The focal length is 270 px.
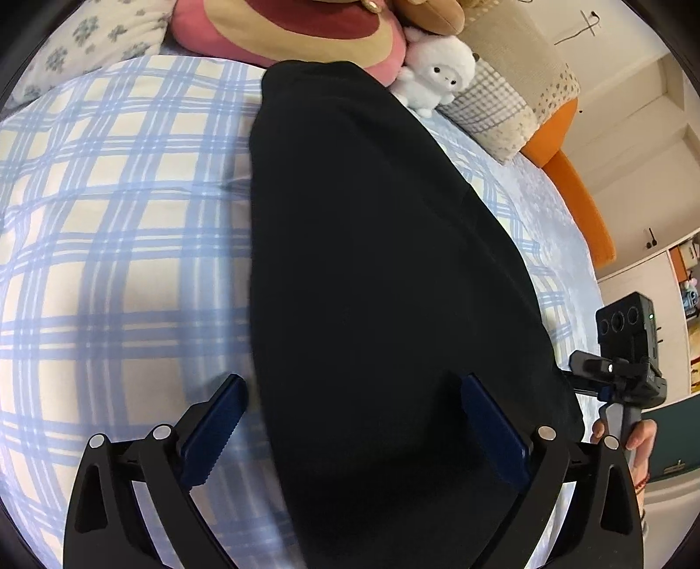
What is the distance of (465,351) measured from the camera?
0.426ft

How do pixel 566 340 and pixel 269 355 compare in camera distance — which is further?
pixel 566 340

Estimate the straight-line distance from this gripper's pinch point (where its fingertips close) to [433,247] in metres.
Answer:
0.079

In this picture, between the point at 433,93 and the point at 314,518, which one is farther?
the point at 433,93

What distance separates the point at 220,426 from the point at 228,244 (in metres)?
0.091

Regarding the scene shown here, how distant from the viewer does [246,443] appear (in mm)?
100

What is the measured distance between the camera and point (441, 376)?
11.8 centimetres

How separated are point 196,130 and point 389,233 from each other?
170 mm

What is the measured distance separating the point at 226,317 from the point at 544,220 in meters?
0.711

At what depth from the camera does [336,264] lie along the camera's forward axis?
0.374ft

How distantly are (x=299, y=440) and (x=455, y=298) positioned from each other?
0.104 metres

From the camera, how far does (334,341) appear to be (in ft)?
0.350

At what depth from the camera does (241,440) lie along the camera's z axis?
9.9 cm

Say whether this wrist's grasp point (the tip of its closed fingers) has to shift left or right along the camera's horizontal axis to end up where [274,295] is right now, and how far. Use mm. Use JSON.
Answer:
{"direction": "left", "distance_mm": 32}

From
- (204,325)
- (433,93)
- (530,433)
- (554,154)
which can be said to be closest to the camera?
(530,433)

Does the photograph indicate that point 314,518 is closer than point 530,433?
No

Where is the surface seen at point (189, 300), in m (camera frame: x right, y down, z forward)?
(-0.075, -0.001, 0.108)

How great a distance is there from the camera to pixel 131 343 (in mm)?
87

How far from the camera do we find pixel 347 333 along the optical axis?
10.9 cm

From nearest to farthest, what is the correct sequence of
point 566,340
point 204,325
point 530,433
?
point 530,433 → point 204,325 → point 566,340

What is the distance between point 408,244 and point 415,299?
1.15 inches

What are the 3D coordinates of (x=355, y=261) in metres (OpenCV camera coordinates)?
(0.001, -0.018, 0.117)

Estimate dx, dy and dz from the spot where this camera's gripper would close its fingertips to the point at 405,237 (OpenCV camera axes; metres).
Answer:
(0.027, -0.067, 0.002)

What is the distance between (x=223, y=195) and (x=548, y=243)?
601 mm

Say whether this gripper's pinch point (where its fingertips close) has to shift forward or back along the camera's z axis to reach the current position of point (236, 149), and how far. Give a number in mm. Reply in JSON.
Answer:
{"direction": "forward", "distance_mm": 25}

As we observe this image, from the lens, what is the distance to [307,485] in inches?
3.54

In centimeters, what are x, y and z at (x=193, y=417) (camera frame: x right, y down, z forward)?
(-5.3, 3.8, 7.2)
